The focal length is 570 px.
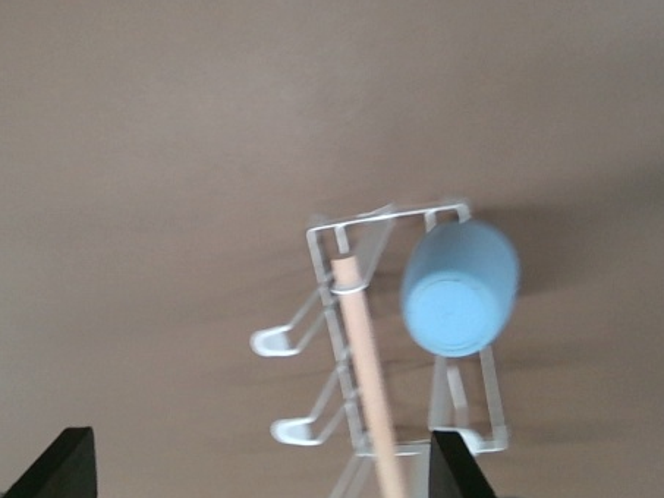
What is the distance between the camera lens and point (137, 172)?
527mm

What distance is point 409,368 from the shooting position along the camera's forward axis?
0.523 m

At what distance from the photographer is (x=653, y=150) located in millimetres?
431

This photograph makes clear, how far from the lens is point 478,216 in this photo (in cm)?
47.2

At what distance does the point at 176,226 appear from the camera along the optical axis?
0.534 m

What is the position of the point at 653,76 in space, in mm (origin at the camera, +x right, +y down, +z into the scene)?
(229, -123, 417)

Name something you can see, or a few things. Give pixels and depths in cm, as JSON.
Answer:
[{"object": "cup", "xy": [458, 290], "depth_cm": 32.5}, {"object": "holder", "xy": [368, 391], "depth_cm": 34.0}]

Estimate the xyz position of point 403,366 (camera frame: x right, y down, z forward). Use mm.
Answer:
(65, 108, 524)

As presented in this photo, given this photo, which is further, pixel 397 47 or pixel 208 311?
pixel 208 311

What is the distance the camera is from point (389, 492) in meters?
0.359

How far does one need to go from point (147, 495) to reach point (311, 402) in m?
0.249

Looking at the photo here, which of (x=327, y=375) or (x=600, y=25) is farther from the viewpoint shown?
(x=327, y=375)

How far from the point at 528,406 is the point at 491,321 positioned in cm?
22.0

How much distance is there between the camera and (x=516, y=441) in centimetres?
52.1

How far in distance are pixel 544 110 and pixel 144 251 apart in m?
0.378

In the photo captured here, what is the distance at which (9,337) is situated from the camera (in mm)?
620

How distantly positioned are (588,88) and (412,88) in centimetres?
12.8

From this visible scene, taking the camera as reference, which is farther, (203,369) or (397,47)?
(203,369)
